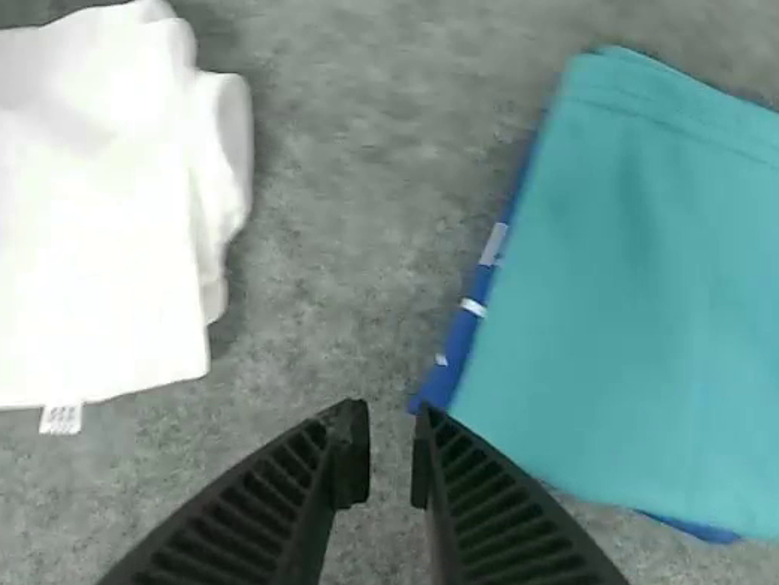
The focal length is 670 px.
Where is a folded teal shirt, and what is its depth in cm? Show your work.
Pixel: (684, 311)
Edges: (593, 501), (757, 107)
Apparent size = sqrt((757 - 593)**2 + (501 - 107)**2) = 427 px
Physical size ~ 16.6 cm
Depth = focal length * physical size / apparent size = 670 * 16.6 / 427 = 26.0 cm
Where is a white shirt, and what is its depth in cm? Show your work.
Pixel: (54, 250)
Edges: (86, 9), (86, 403)
Apparent size = 403 - 9 = 394 px
Physical size ~ 15.9 cm
Depth = focal length * physical size / apparent size = 670 * 15.9 / 394 = 27.0 cm
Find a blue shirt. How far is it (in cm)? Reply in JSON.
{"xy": [453, 350], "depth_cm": 27.9}
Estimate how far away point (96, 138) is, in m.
0.274
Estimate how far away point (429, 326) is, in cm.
29.4
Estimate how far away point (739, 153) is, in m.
0.264
